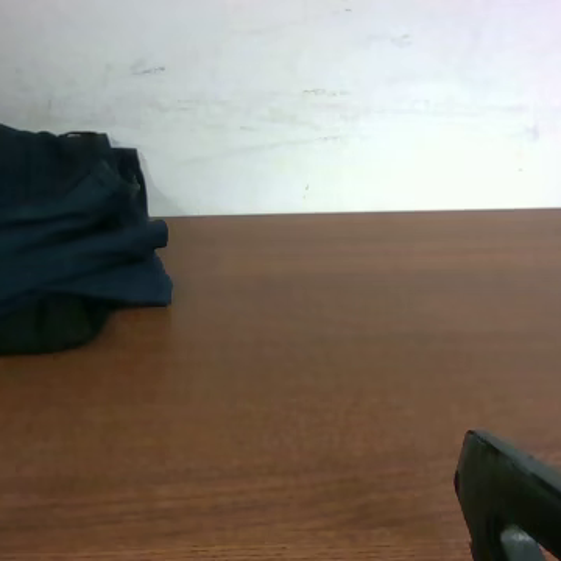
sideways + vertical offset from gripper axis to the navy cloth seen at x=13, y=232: 167 millimeters to the left; 74 millimeters down
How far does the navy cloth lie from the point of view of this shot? 413 millimeters
